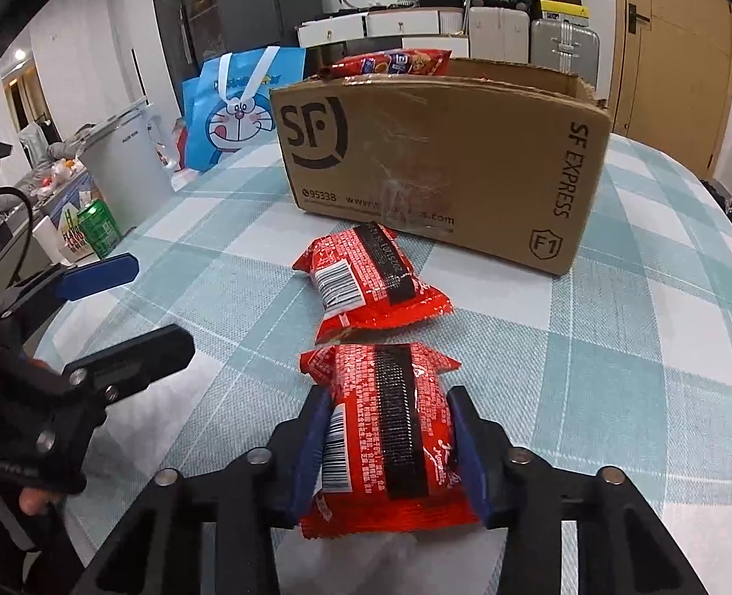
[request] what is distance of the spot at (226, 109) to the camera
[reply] 538 millimeters
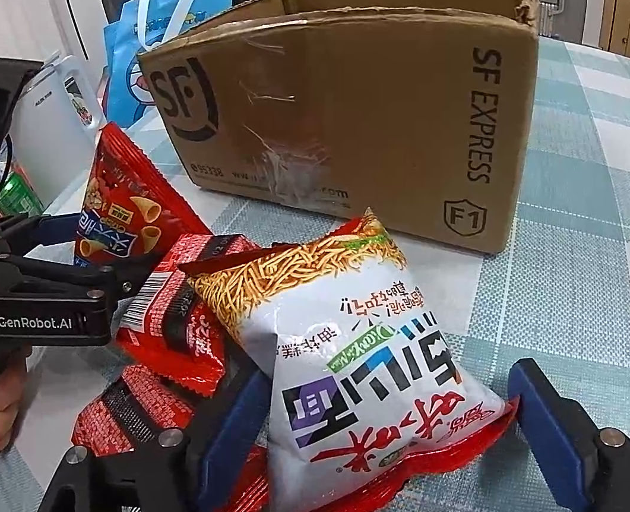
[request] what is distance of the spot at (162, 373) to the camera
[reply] 126 millimeters
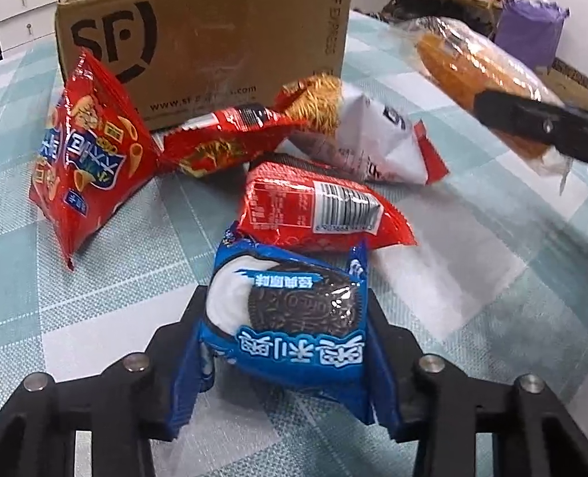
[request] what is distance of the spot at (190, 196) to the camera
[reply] 236 millimeters
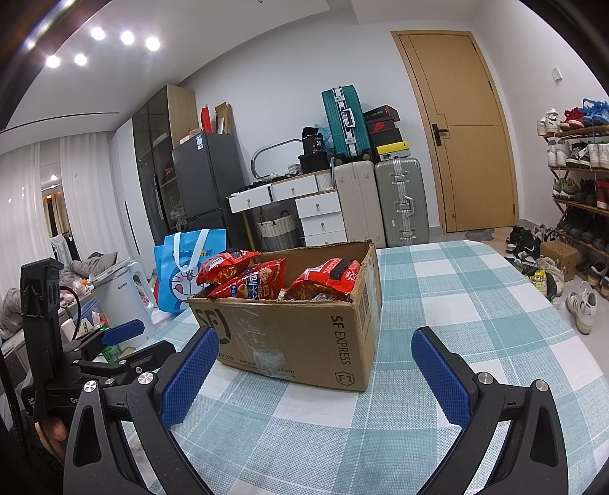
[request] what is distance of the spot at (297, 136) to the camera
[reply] 2293 millimeters
